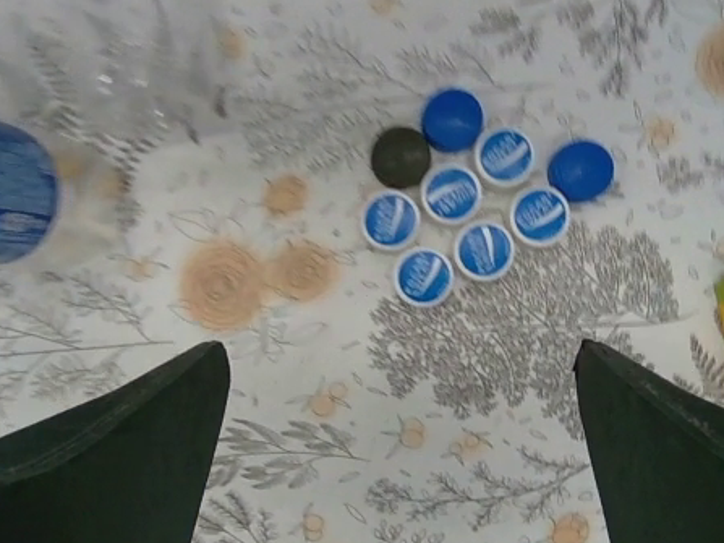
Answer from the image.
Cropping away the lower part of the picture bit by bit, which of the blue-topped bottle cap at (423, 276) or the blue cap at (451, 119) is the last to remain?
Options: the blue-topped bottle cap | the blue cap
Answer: the blue cap
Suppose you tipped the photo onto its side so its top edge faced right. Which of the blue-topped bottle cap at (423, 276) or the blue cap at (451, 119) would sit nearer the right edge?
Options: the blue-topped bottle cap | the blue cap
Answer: the blue cap
